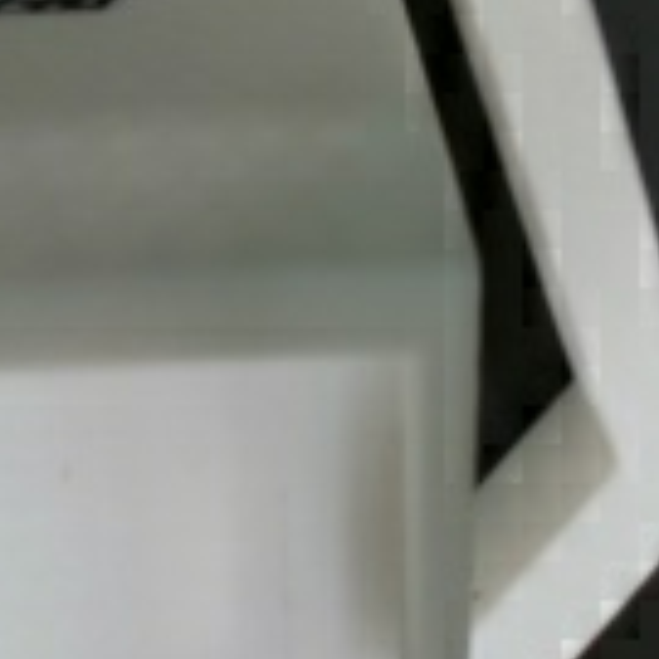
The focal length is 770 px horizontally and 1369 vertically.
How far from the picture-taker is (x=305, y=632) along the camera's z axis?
0.150 m

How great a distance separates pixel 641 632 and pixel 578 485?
0.059 m

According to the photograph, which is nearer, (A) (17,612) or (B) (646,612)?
(A) (17,612)

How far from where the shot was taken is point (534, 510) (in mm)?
189

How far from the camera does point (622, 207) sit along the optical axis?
0.538 ft

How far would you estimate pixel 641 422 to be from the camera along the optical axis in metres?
0.175

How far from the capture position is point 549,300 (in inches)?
7.79

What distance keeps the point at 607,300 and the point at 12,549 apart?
4.92 inches

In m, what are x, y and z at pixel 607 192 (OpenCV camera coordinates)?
(0.060, -0.017, 0.163)

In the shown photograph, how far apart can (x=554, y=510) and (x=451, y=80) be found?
6.4 centimetres

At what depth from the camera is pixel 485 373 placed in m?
0.201

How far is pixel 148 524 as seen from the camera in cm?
14.6

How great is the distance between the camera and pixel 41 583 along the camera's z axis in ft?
0.482

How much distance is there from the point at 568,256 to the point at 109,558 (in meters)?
0.100

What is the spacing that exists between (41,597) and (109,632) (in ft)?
0.042

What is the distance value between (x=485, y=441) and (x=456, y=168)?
0.143ft

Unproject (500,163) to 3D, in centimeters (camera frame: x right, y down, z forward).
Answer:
(4.3, -2.3, 19.0)

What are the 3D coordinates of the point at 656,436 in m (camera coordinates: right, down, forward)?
(0.076, 0.014, 0.176)

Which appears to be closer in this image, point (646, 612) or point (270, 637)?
point (270, 637)

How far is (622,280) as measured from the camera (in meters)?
0.167
